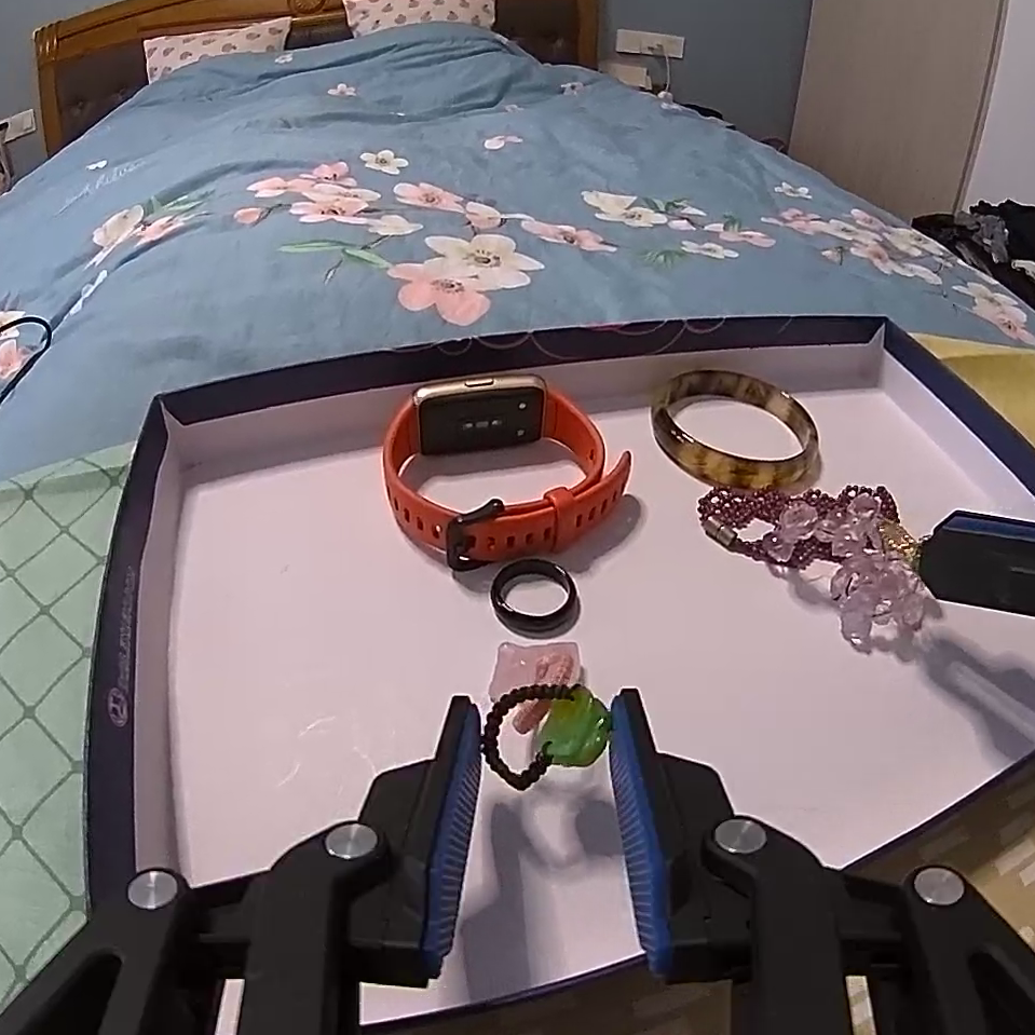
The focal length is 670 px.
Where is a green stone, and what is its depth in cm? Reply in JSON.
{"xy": [557, 734], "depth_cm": 12.2}
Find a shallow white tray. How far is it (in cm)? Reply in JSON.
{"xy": [276, 669], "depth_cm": 15.7}
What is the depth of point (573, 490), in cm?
18.2
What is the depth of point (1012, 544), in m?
0.131
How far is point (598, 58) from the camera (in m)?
1.824
